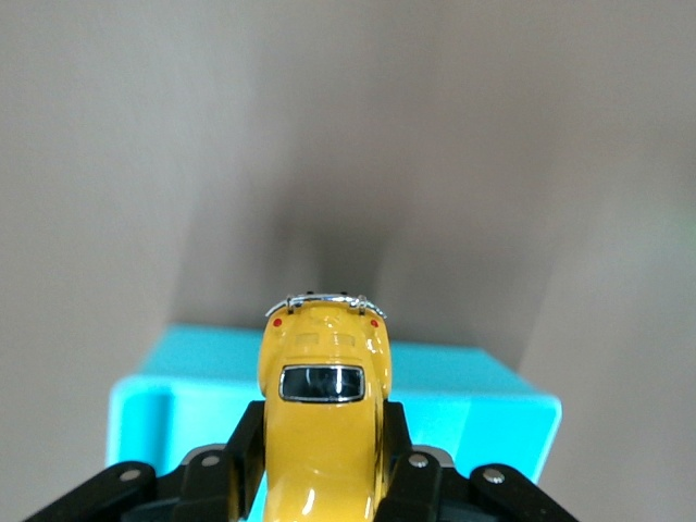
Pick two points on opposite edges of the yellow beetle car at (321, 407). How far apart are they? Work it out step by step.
Physical size ≈ 3.9 cm
Endpoints: (265, 407), (382, 407)
Size in the image = 382 - 265 = 117 px
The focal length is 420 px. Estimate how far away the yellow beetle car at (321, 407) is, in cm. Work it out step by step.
Depth = focal length · physical size / size in the image = 420 · 3.9 / 117 = 14.0 cm
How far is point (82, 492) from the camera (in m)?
0.101
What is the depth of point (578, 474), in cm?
50.0
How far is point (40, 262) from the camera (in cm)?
30.1
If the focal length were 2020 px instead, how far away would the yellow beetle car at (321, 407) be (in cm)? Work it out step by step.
Depth = focal length · physical size / size in the image = 2020 · 3.9 / 117 = 67.3 cm
